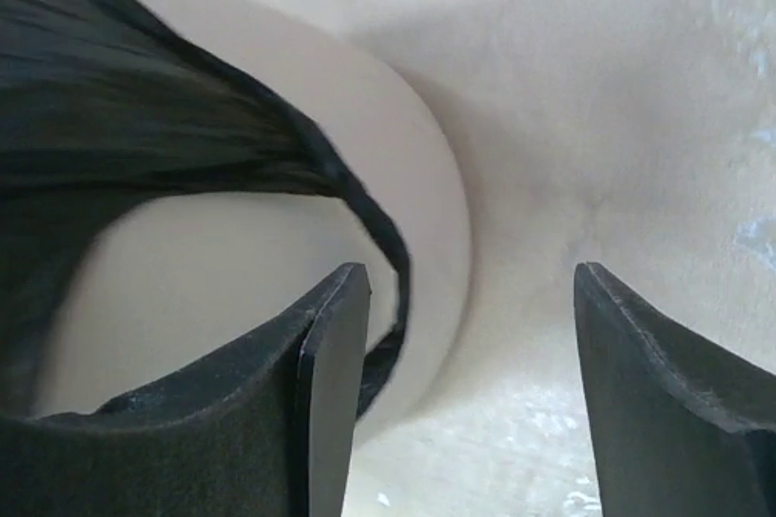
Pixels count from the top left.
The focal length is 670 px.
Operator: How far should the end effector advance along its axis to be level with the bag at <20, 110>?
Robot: 12 millimetres
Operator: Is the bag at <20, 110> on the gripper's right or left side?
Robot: left
